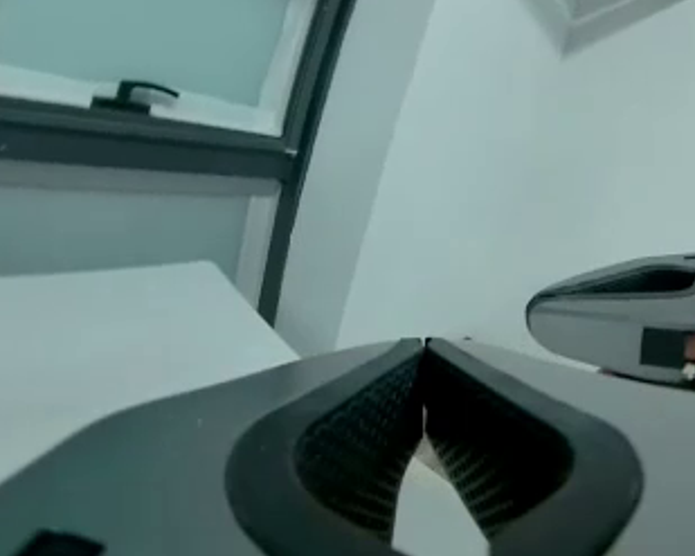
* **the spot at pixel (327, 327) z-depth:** 90cm.
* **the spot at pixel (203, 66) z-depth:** 64cm.
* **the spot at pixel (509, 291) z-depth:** 145cm.
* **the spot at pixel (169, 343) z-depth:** 44cm.
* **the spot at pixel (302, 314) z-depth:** 97cm.
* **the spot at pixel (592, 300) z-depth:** 14cm.
